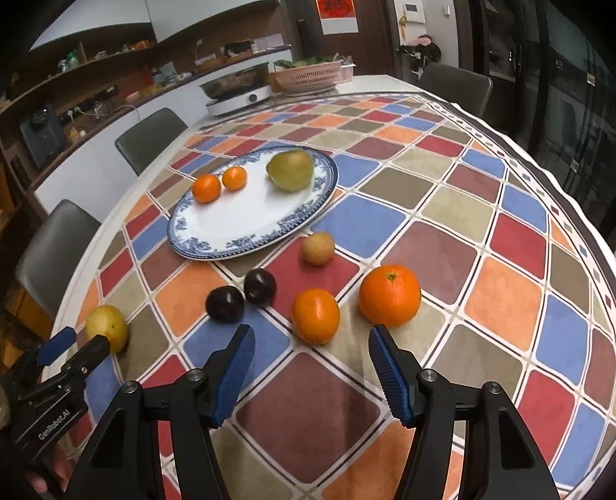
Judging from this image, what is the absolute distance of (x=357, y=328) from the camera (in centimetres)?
15.3

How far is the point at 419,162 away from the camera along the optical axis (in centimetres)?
26.7

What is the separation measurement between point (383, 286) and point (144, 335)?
211 mm

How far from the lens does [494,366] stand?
112 mm

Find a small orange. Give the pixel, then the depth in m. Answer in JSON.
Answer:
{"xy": [316, 315], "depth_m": 0.137}

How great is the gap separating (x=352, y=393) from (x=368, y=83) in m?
0.951

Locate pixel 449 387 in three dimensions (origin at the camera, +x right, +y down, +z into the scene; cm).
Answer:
(4.9, 4.4, 6.6)

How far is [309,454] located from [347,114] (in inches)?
21.09

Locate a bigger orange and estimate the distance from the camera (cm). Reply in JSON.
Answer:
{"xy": [390, 295], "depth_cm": 13.1}

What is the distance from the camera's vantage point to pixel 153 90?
3.856ft

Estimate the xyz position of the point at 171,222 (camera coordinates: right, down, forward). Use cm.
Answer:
(-17.6, -5.4, 25.9)

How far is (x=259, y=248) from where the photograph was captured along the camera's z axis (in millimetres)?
197

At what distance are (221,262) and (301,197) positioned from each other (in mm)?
107

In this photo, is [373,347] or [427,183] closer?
[373,347]

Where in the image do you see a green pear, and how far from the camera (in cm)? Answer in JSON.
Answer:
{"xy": [291, 170], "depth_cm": 23.0}

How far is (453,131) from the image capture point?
0.326 m

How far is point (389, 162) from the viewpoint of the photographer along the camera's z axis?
27.4 cm

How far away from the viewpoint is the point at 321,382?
13.5cm

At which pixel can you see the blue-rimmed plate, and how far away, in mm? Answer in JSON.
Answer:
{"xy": [216, 242], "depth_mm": 220}

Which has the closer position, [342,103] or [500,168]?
[500,168]

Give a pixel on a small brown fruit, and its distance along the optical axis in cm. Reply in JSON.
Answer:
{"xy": [318, 249], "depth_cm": 17.6}

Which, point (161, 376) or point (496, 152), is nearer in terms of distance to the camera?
point (161, 376)
